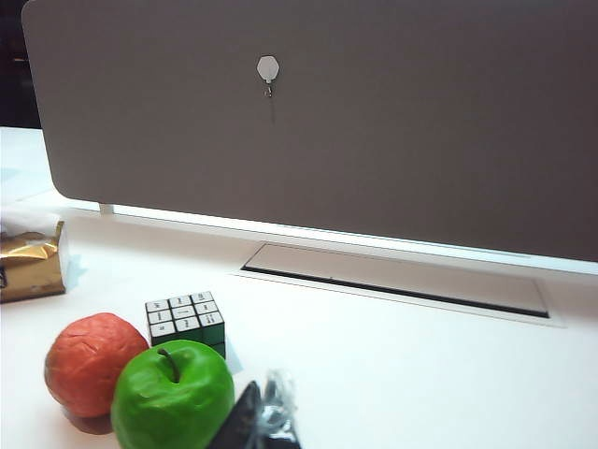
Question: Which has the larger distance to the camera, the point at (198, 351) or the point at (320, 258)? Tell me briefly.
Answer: the point at (320, 258)

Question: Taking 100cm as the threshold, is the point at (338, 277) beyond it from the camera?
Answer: no

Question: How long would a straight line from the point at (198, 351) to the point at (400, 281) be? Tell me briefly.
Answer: ~31.5cm

